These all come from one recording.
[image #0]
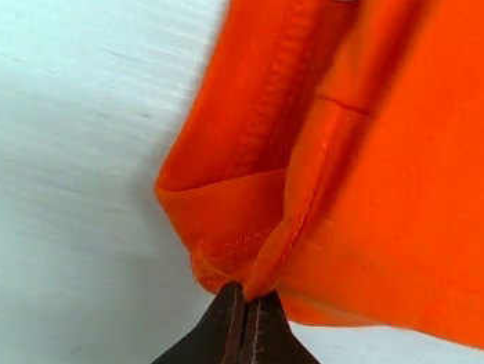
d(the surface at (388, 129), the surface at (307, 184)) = 31 millimetres
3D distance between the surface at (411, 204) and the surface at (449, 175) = 16 millimetres
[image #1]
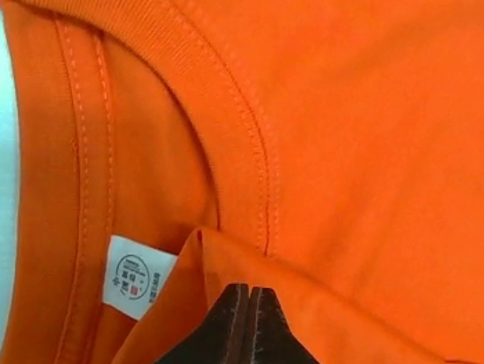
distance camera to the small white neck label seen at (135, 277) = 187 millimetres
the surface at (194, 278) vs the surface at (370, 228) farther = the surface at (370, 228)
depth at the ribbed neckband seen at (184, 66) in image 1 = 174 millimetres
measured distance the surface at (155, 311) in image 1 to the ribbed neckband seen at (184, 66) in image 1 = 78 millimetres
